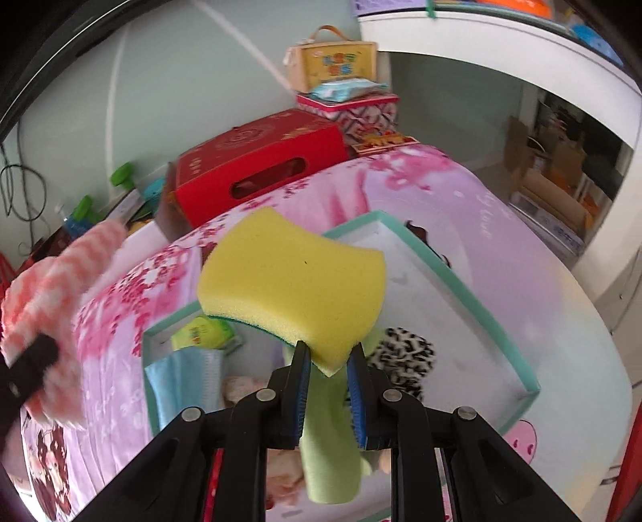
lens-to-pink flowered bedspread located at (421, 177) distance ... 31.8 centimeters
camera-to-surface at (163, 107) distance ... 38.9 centimeters
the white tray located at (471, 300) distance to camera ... 17.7 centimeters
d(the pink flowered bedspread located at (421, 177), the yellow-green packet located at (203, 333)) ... 34.2 centimeters
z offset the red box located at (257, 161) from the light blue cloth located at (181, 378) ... 23.7 centimeters
